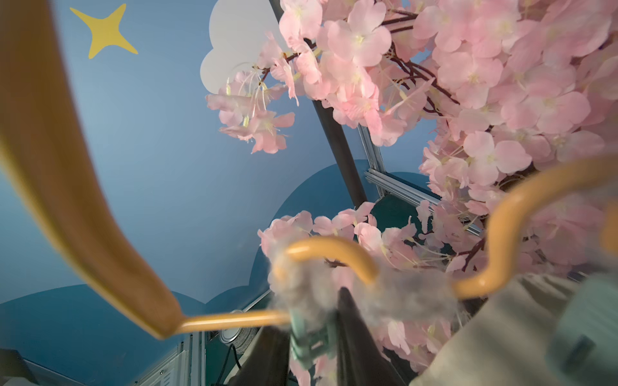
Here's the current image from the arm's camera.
Q: Need depth of point (341, 70) from the camera.
A: 6.4 in.
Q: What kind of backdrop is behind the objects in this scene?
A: A blue wall with cloud and star shapes
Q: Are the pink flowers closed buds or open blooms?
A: Most of the pink flowers are open blooms.
Q: How do point (295, 176) and point (305, 24) compare, which is closer to the camera?
A: Point (305, 24).
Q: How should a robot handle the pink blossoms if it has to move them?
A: Gently, by the stem
Q: Work out how far the point at (309, 341) is from the camera's viewpoint.
A: 2.9 in.
